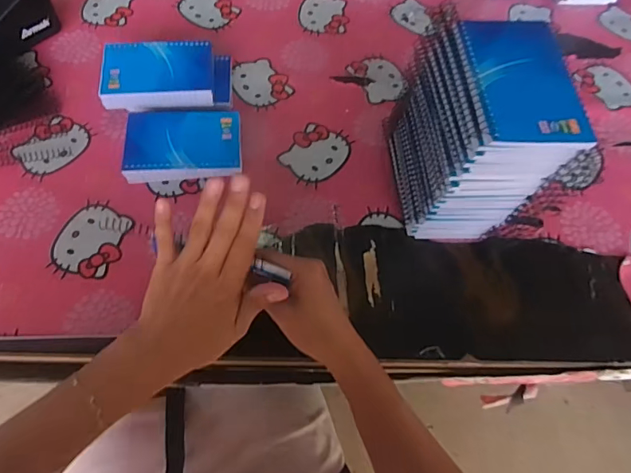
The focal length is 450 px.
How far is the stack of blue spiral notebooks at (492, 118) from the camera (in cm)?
45.5
